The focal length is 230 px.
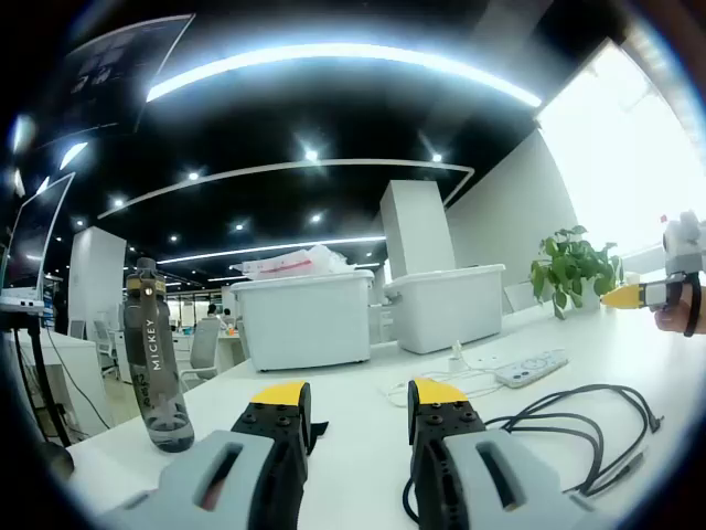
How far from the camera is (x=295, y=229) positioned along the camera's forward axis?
4.746m

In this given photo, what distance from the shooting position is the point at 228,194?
10.624 feet

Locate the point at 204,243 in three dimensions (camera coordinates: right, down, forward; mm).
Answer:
(-3617, -590, 4493)

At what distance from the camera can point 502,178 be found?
2.758 meters

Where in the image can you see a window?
(634, 155)

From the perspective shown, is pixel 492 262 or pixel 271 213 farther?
pixel 271 213

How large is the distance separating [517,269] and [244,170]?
3.877 meters

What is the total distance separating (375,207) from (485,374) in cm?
420.6

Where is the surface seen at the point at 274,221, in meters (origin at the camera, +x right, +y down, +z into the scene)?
(-1.708, -0.936, 4.302)

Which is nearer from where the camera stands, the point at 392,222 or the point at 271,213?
the point at 392,222

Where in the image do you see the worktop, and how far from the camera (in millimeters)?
(353, 442), 227 millimeters

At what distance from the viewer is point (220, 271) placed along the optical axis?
5.336m

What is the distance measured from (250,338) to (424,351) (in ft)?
1.721

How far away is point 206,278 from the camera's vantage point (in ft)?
17.146

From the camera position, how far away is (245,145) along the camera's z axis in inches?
92.16

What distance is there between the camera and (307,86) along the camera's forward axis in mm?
1759

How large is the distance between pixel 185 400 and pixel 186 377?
4.914ft

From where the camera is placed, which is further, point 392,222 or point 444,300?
point 392,222

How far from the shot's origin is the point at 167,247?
4.107m
